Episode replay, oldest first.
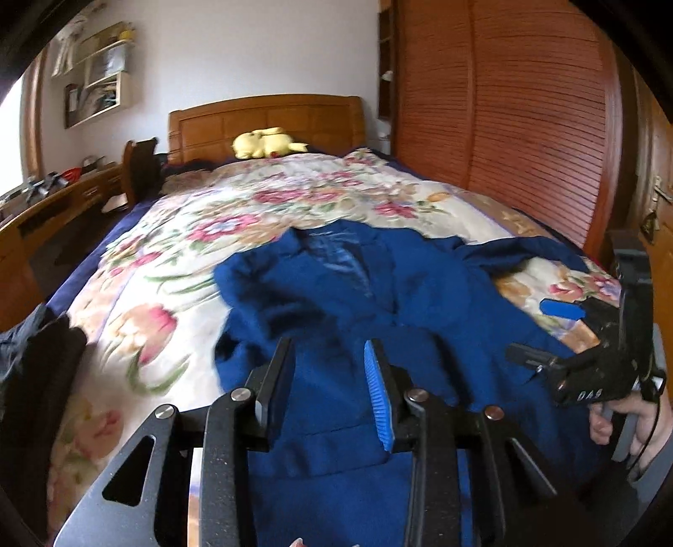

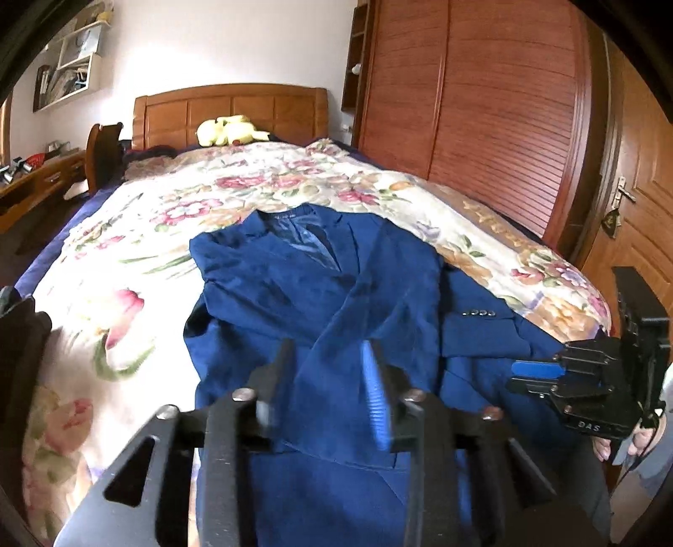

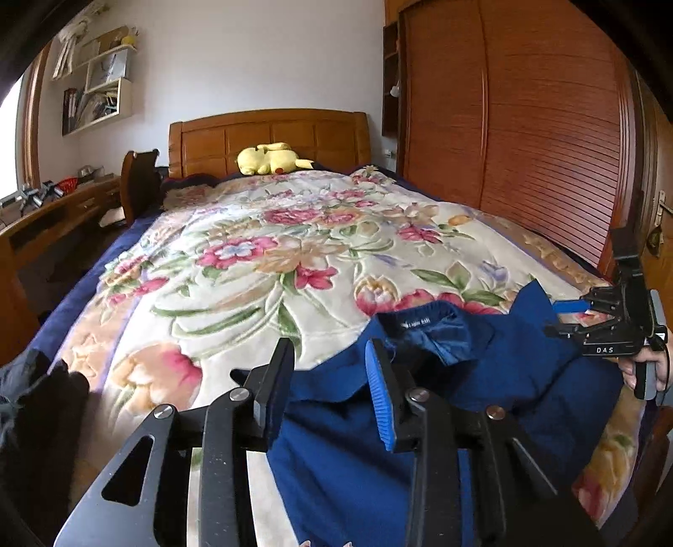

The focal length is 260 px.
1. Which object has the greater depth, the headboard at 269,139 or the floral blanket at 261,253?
the headboard
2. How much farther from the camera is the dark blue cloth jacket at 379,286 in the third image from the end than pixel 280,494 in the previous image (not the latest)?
28.8 cm
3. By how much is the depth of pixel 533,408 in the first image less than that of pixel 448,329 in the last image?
16.0 cm
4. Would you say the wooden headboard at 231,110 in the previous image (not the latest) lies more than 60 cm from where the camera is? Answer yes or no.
yes
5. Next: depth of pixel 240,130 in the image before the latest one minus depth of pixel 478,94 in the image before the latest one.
60.1 cm
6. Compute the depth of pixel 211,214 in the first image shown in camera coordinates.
75.6 cm
